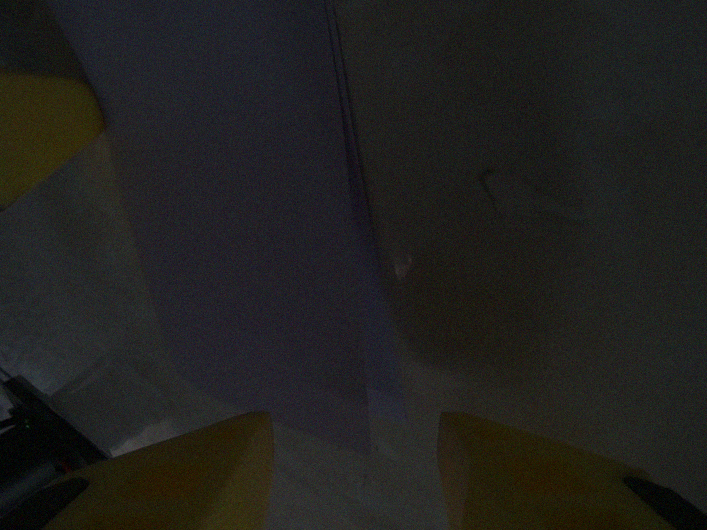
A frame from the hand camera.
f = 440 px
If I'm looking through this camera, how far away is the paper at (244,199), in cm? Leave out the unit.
11.0
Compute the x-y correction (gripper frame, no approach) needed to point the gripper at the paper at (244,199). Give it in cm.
left: 2.8; up: 4.1
